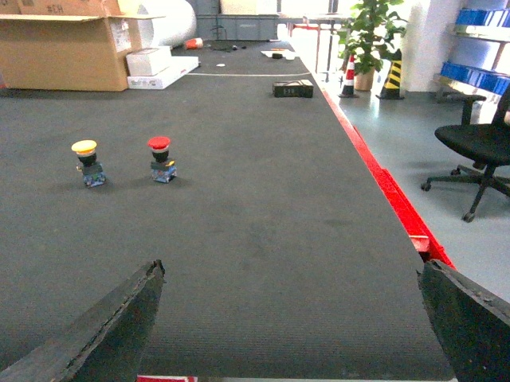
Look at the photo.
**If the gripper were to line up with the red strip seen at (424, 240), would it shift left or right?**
right

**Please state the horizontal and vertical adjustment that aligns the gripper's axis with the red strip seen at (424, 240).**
8.9 in to the right, 8.6 in down

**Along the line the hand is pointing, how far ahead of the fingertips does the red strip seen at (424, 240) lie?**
roughly 11.9 in

